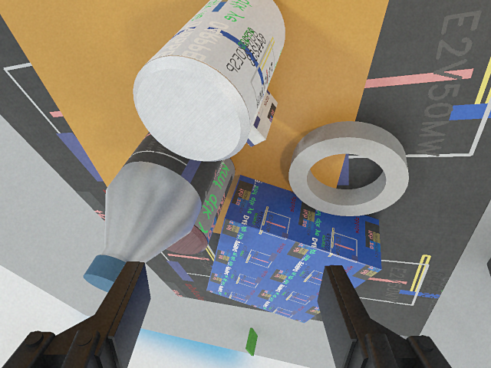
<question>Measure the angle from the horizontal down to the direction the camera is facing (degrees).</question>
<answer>40 degrees</answer>
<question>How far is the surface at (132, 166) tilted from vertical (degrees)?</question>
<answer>0 degrees</answer>
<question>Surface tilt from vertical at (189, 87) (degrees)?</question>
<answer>90 degrees</answer>
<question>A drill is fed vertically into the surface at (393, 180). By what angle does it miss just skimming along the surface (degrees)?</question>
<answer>90 degrees</answer>
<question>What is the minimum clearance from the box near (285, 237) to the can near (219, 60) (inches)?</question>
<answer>5.4in</answer>
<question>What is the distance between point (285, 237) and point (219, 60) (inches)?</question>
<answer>8.7in</answer>
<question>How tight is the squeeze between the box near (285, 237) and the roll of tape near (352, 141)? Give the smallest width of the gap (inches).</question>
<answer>0.4in</answer>
